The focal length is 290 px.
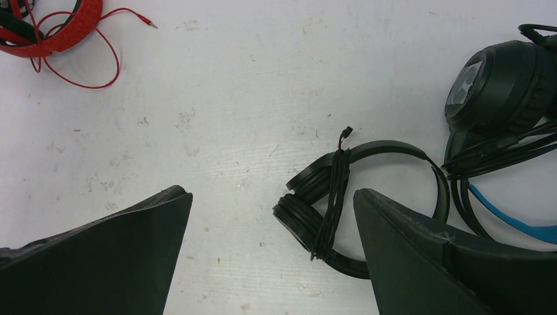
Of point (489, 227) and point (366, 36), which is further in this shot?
point (366, 36)

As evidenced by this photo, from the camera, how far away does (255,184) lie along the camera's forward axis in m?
0.375

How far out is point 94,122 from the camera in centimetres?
44.5

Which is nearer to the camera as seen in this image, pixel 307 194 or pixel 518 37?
pixel 307 194

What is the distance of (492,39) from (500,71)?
126mm

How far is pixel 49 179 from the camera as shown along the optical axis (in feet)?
1.484

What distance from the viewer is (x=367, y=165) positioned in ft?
1.135

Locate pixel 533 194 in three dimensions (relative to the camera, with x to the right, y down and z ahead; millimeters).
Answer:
(277, 41, 303)

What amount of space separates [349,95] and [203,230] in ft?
0.857

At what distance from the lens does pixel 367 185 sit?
343 millimetres

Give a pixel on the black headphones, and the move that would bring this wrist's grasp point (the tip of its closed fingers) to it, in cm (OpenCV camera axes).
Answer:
[305,220], offset (3.3, 4.6, 14.1)

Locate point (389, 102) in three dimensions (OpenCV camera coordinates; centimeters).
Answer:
(13.9, -6.7, 34.8)

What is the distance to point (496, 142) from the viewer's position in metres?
0.241

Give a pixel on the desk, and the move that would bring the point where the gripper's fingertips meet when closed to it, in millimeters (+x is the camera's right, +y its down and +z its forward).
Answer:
(263,79), offset (-15, -125, 240)

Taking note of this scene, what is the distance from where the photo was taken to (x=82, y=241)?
0.076 metres

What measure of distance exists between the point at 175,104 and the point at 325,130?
0.221 metres

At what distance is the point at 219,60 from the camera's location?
0.408 metres

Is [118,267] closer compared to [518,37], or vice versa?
[118,267]

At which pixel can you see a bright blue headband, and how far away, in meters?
(509, 222), 0.267 meters

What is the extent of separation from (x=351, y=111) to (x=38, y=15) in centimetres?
56.6
